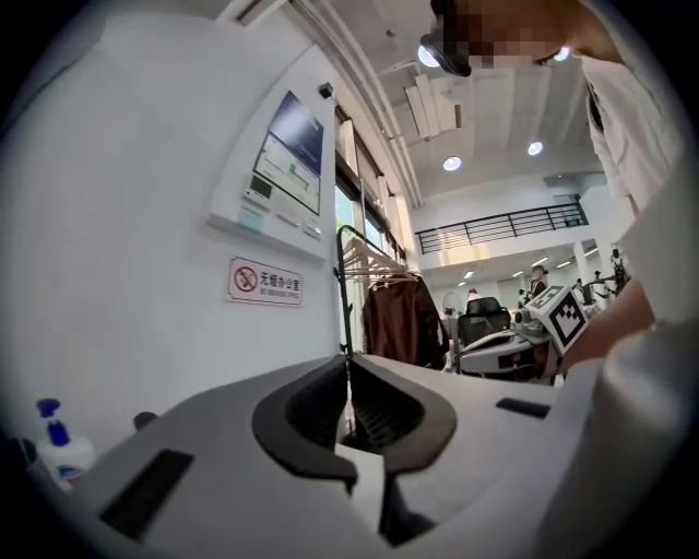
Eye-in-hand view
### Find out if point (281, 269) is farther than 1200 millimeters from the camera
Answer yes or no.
No.

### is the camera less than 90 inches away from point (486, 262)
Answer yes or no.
No.

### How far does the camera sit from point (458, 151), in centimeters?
I'd say 357.9 centimeters.

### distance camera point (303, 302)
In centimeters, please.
Maybe 55.1 centimeters.

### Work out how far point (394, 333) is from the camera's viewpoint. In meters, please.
Roughly 1.134 meters from the viewpoint.

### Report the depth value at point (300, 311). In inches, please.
Around 21.1 inches.

